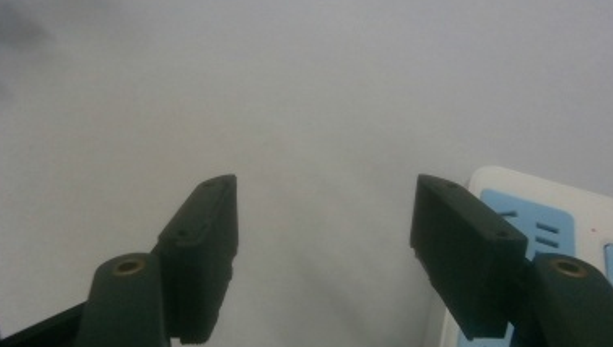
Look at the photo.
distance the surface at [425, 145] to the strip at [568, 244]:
8.5 centimetres
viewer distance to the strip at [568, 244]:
13.2 centimetres
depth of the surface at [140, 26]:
26.7 centimetres
